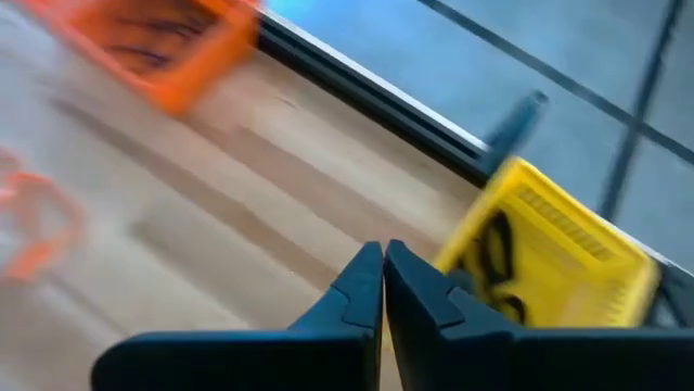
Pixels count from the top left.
Q1. Which is more close to camera, the yellow basket located at (564, 252) or the spot at (86, 312)?
A1. The spot at (86, 312).

Q2. Would the spot at (312, 141) be more than 10 centimeters from the camera in this shot?
A2. Yes.

Q3. I'd like the distance from the camera to the spot at (225, 87).
A3. 28.9 centimeters.

Q4. Estimate depth: the spot at (192, 178).
A4. 25.6 centimeters.

